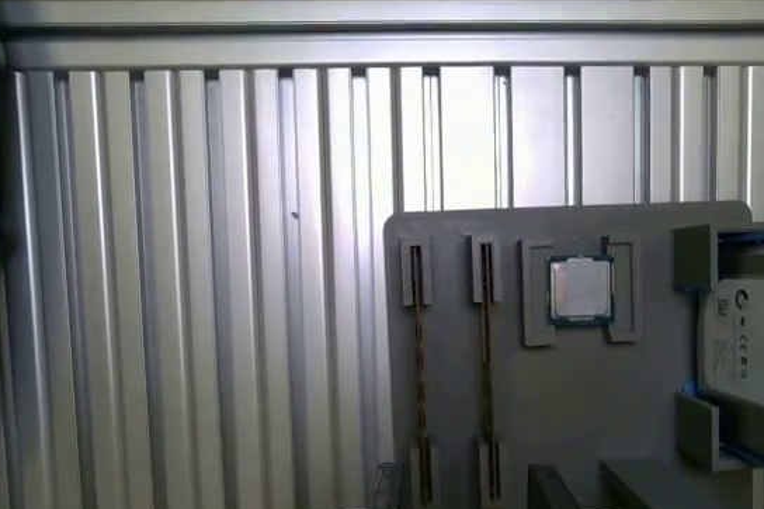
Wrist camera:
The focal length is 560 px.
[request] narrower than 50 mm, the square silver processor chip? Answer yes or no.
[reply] yes
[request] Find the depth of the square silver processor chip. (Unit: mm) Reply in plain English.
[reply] Approximately 297 mm.
